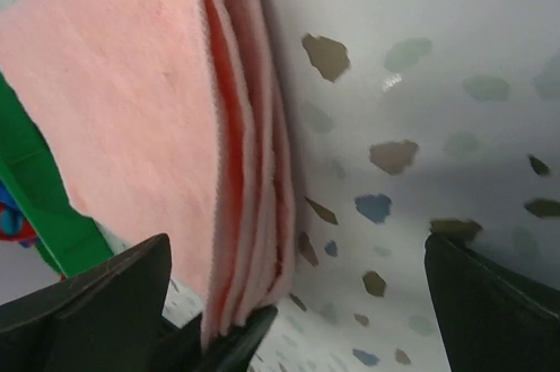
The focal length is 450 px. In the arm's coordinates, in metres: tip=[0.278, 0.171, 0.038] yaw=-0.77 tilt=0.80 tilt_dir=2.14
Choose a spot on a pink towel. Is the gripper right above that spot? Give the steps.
Pink towel: at (133, 55)
Spot straight below the gripper: (359, 200)
Error right in the picture: about -0.111 m
Error up in the picture: about 0.030 m
Picture right, in the arm's axes = (cos(yaw), sin(yaw)) = (cos(-0.77), sin(-0.77)) = (0.718, -0.696)
Picture up, in the arm's axes = (-sin(yaw), cos(yaw)) = (0.696, 0.718)
Move = error right * picture right + error up * picture up = -0.111 * (0.718, -0.696) + 0.030 * (0.696, 0.718) = (-0.059, 0.099) m
New position = tip + move = (0.278, 0.171) + (-0.059, 0.099) = (0.219, 0.270) m
Distance to move = sqrt((-0.059)^2 + 0.099^2) = 0.115 m
Lined up (within 0.02 m)? 0.115 >= 0.02, so no
